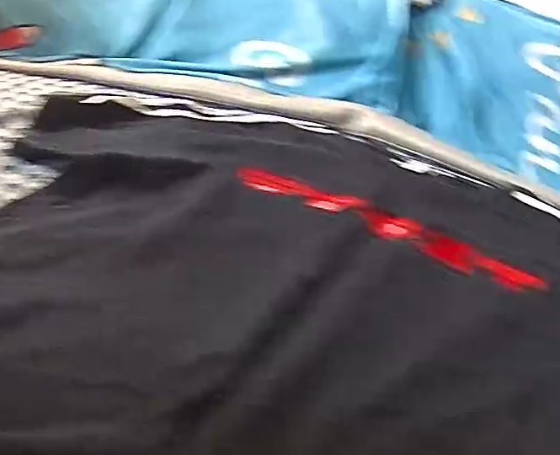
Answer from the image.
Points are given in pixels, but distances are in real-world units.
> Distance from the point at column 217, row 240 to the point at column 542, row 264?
9.5 in
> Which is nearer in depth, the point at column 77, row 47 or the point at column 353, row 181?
the point at column 353, row 181
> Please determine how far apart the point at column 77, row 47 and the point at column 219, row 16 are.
7.0 in
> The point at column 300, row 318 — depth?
12.5 in
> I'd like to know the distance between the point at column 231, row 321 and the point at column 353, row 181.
8.4 in
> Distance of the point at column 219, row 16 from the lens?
25.6 in
